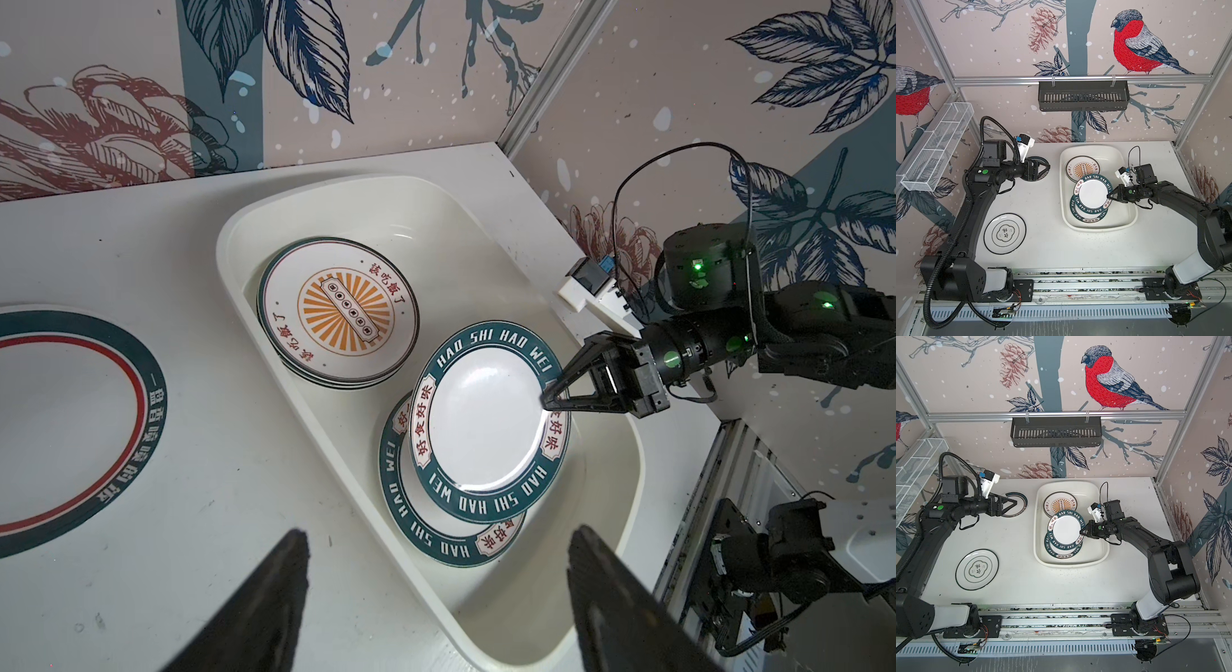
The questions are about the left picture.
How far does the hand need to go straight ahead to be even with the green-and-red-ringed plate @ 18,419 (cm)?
16.9

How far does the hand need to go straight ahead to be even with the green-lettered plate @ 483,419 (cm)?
23.5

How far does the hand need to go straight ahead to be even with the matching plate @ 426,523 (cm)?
19.0

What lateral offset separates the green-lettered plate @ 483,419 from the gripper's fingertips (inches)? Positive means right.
2.0

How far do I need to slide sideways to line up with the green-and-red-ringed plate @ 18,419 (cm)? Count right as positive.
-31.4

